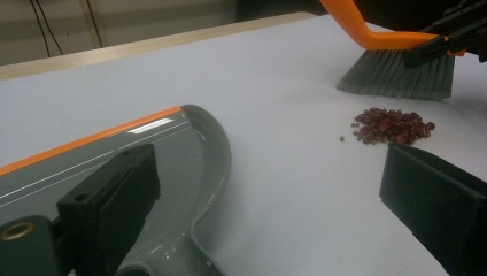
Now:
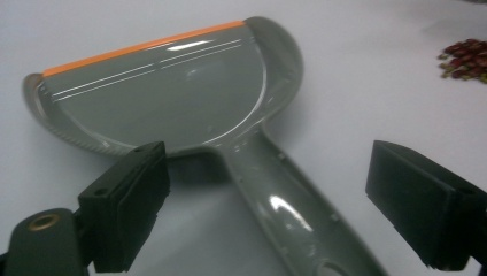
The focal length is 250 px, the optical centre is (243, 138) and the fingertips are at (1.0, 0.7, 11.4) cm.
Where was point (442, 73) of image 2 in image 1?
[355, 139]
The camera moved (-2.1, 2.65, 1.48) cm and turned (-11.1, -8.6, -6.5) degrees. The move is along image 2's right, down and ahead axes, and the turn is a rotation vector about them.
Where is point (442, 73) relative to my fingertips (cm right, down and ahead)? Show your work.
Same point in image 1: (355, 139)
Lens distortion: small, but there's too little parallax to triangulate reliably
Estimated depth ≈ 21.5 cm
Right of the camera ≈ 17.3 cm
Down from the camera ≈ -5.7 cm
Offset = (right, down, depth) - fingertips = (17.3, -5.7, 21.5) - (1.0, 0.7, 11.4) = (16.3, -6.4, 10.1) cm
Between the fingers? no
